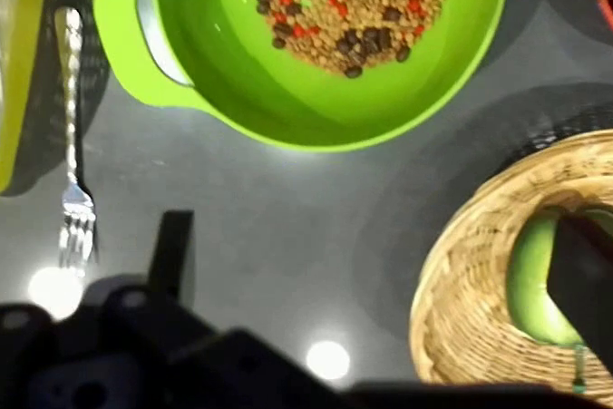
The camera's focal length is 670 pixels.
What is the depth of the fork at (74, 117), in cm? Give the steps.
True span ≈ 20.4 cm
Endpoints: (73, 8), (77, 272)
Apparent span = sqrt((77 - 73)^2 + (272 - 8)^2) = 264 px
Distance from the camera = focal length * true span / apparent span = 670 * 20.4 / 264 = 51.8 cm
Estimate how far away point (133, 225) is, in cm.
51.1
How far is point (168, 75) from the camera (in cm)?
41.6
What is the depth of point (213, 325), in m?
0.53
